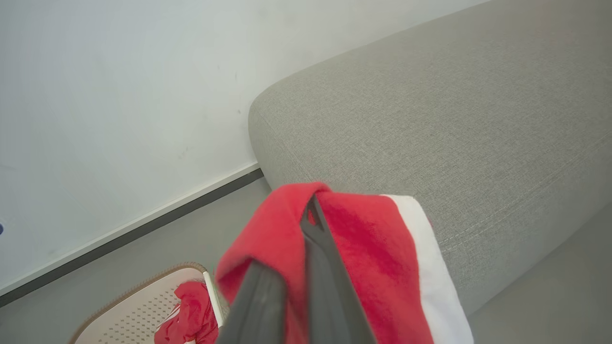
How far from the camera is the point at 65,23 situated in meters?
0.422

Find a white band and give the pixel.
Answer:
(425,248)

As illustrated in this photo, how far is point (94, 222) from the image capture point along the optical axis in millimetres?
677

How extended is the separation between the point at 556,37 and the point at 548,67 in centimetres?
11.4

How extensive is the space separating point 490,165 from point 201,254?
2.211 feet

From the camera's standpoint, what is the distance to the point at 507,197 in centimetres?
23.1

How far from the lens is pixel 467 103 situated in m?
0.293

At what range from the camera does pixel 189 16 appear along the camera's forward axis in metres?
0.507

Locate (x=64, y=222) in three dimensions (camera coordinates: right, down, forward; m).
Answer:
(-0.700, 0.095, 0.637)

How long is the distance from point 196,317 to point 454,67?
628 mm

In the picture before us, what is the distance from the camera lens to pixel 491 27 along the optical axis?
41.6cm

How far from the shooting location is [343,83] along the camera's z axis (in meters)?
0.412

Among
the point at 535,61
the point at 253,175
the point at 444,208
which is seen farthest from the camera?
the point at 253,175

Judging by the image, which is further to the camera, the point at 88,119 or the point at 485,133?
the point at 88,119

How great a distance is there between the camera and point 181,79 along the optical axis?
0.572 metres

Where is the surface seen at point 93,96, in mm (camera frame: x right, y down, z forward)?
(-490, -215, 512)

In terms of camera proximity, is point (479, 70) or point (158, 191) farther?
point (158, 191)

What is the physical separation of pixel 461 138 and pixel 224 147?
63.7 centimetres
